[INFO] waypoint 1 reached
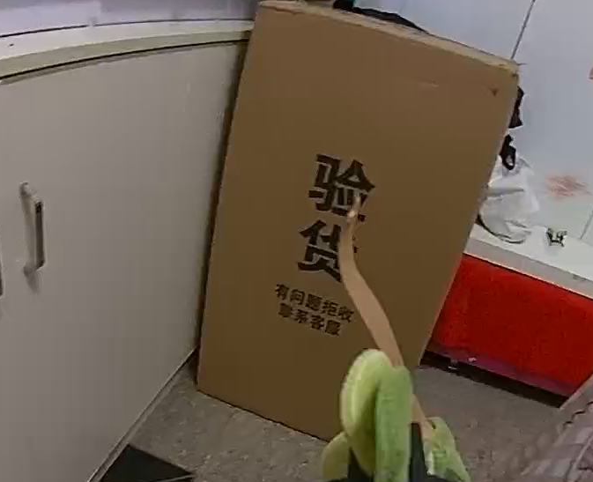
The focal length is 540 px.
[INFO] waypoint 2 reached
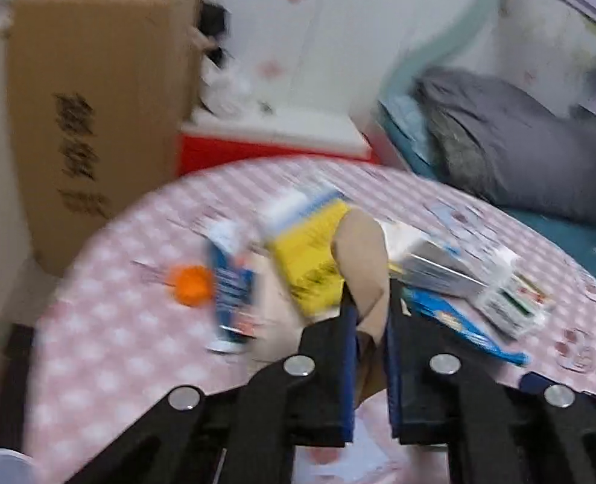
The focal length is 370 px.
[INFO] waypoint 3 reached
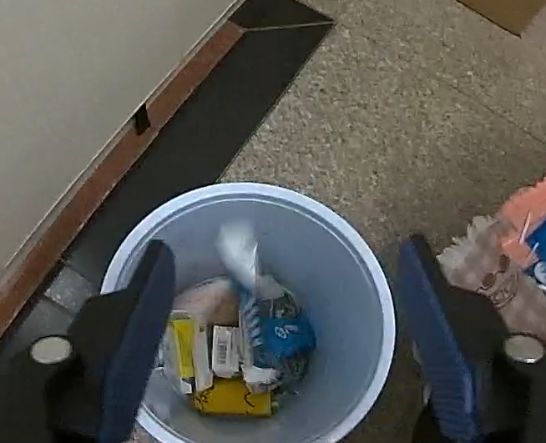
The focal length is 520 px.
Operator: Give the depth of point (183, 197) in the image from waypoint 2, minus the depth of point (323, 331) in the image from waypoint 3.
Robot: -0.240 meters
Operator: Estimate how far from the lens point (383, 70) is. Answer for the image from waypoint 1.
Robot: 0.797 meters
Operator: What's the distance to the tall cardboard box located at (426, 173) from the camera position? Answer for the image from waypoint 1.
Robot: 0.841 meters
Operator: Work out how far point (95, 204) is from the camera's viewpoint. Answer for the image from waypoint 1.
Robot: 0.657 meters
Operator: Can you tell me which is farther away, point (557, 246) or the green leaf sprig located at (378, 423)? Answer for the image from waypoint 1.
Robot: point (557, 246)
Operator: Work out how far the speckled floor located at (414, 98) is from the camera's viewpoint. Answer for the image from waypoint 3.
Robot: 0.812 meters
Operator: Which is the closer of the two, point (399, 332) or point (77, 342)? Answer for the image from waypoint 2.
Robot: point (399, 332)
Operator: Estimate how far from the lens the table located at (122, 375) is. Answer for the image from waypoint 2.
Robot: 0.192 meters
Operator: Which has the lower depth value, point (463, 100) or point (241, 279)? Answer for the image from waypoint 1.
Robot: point (463, 100)
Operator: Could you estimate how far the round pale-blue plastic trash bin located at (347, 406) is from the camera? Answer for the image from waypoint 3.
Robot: 0.413 meters
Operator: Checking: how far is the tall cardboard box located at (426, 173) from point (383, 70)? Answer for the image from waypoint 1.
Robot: 0.176 meters
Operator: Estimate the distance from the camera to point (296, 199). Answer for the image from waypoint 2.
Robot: 0.247 meters
